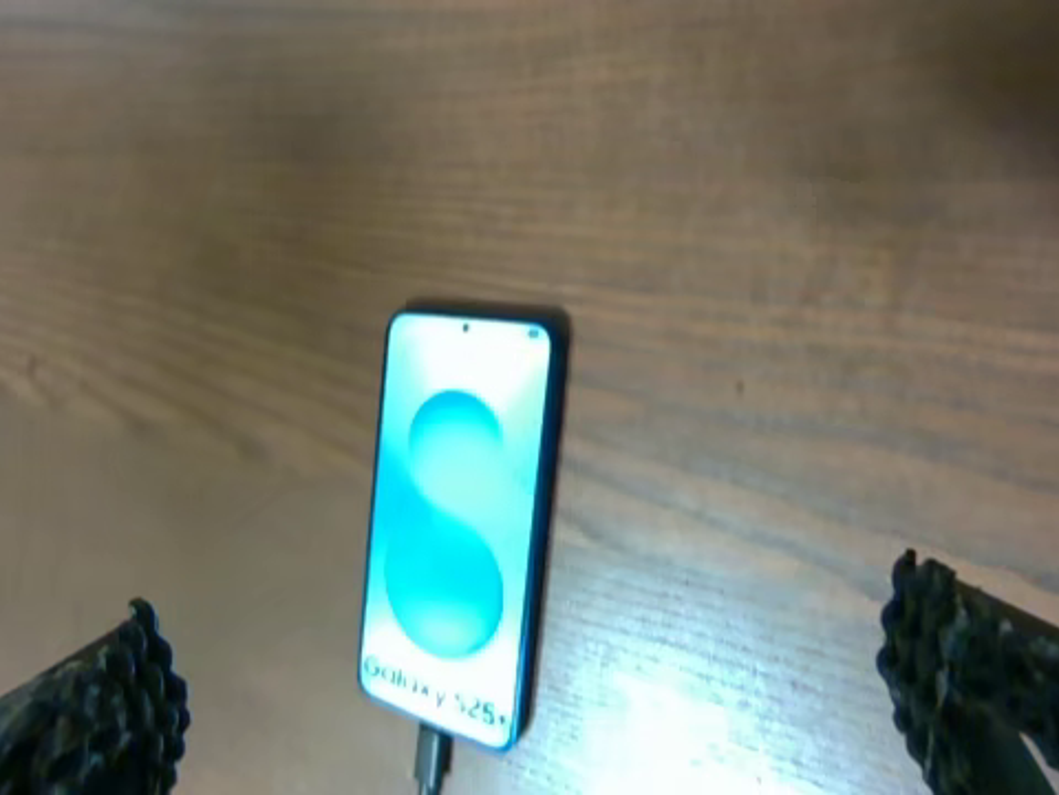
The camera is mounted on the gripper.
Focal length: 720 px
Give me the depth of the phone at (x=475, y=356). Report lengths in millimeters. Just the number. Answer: 262
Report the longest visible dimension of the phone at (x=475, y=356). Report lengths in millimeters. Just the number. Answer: 161
